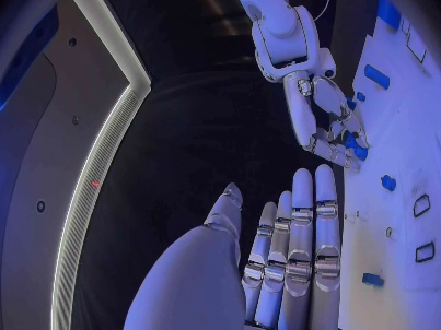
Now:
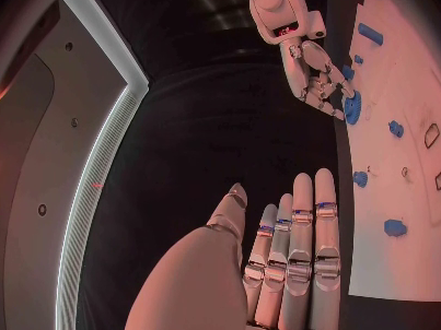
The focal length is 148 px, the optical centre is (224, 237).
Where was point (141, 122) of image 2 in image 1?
[142, 123]
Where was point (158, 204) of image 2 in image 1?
[156, 209]
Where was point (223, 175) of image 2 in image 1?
[221, 185]
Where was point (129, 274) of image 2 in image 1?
[126, 275]
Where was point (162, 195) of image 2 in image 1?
[160, 199]
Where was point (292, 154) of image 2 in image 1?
[289, 169]
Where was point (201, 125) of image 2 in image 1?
[202, 132]
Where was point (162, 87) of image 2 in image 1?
[164, 89]
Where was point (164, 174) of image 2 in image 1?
[163, 179]
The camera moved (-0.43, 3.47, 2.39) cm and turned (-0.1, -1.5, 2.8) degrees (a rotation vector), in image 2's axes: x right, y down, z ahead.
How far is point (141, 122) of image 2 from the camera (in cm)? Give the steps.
Match in image 1: (142, 123)
Lens distortion: too large to triangulate
Estimated depth ≈ 102.1 cm
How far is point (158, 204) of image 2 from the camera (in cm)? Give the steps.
Match in image 1: (156, 209)
Lens distortion: too large to triangulate
Estimated depth ≈ 75.6 cm
